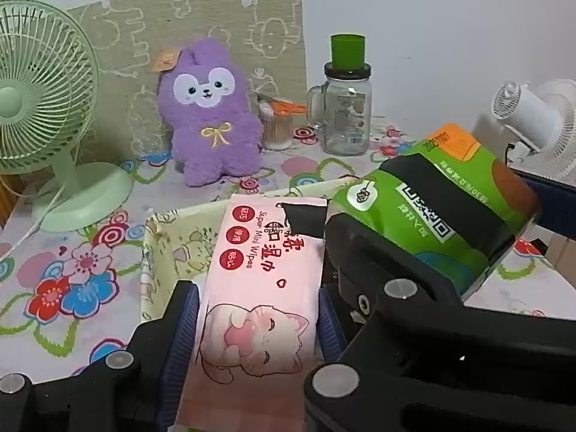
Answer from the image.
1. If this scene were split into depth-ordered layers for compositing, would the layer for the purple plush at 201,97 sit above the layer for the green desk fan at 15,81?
no
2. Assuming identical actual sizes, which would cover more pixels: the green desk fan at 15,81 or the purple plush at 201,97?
the green desk fan
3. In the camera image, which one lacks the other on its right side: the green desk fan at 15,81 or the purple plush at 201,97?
the purple plush
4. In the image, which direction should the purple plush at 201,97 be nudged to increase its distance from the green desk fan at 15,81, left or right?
right
